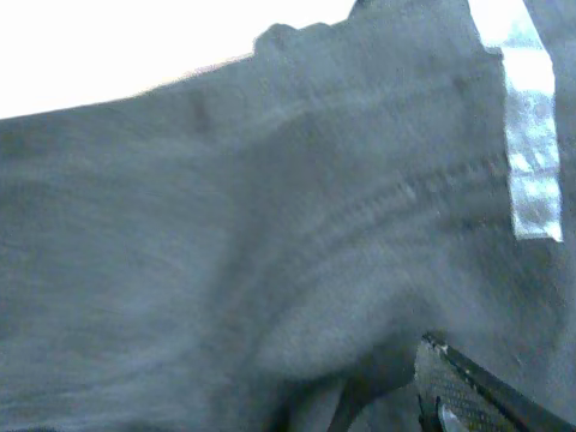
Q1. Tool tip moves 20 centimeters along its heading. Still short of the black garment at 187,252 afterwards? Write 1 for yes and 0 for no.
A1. 0

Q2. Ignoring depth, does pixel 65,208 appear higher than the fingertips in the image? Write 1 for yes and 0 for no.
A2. 1

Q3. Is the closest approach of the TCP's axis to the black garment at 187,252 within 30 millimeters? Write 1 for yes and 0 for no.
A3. 0

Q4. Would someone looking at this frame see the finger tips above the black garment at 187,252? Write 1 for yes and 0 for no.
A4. 0

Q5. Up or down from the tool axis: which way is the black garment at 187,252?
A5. down

